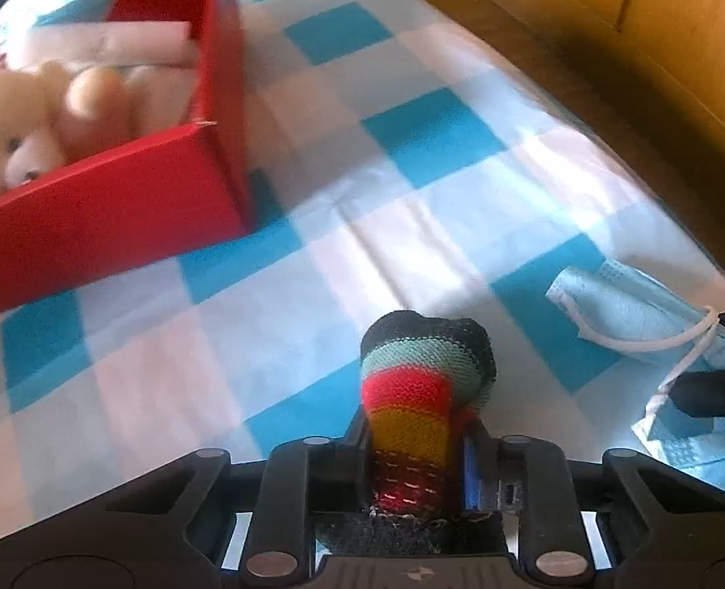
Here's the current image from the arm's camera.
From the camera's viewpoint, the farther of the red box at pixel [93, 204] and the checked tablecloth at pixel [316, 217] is the checked tablecloth.
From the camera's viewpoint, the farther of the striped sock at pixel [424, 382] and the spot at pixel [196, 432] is the spot at pixel [196, 432].
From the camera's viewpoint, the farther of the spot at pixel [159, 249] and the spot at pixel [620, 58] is the spot at pixel [620, 58].
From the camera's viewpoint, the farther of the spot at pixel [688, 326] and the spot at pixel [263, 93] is the spot at pixel [263, 93].
